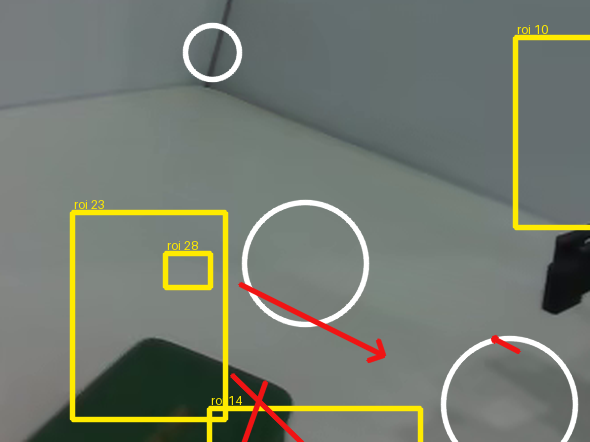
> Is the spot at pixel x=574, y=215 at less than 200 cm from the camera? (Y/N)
Y
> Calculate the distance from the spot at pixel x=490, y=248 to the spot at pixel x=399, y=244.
9 cm
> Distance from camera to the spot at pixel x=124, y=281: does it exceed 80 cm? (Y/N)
N
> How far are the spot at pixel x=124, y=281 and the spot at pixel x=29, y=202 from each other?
10 cm
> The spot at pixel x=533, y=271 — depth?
75 cm
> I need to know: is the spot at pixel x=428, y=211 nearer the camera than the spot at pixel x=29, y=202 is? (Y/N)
N
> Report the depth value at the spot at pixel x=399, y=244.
72 cm
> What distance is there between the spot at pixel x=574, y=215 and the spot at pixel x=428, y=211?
15 cm
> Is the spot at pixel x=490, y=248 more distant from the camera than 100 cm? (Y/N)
N
